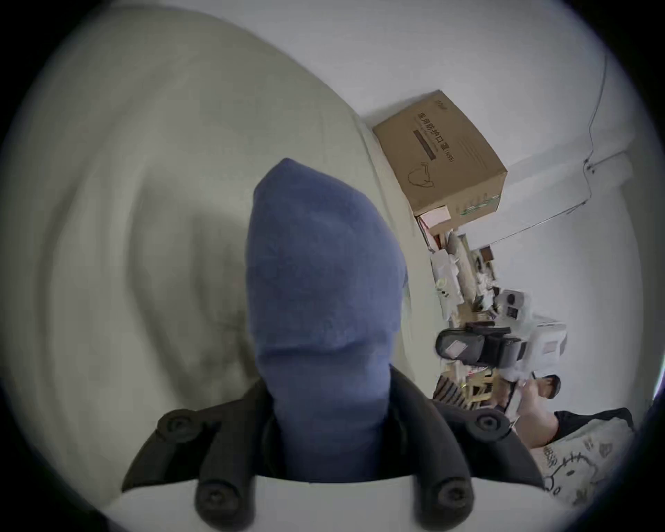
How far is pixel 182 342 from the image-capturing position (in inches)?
3.33

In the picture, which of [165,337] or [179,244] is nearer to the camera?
[165,337]

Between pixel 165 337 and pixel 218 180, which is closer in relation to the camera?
pixel 165 337

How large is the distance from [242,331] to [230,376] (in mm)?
30

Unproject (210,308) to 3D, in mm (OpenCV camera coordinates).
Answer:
(-75, 26, 105)

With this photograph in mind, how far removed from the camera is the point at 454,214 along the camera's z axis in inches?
35.62

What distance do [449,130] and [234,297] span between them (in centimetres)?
109.1

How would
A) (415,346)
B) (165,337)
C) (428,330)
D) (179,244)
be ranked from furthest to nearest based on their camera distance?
(428,330), (415,346), (179,244), (165,337)

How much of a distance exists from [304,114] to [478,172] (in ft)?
2.480

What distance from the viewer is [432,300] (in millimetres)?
558

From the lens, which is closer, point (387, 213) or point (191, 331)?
point (191, 331)

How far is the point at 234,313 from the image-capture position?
116 mm

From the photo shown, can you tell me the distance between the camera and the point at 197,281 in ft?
0.339

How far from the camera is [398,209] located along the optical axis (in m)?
0.567

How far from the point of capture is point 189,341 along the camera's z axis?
0.088 meters

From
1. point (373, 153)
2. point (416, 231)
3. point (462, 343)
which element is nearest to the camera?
point (462, 343)

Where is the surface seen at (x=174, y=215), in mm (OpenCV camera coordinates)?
(-104, -34, 99)

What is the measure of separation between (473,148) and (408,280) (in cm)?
76.1

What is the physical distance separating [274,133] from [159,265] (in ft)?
0.702

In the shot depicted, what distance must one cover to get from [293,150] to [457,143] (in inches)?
34.36

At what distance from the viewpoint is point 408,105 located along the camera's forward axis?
2.654ft

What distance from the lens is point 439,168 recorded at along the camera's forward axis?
0.739m

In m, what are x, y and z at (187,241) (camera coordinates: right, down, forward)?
(-0.093, -0.016, 0.104)
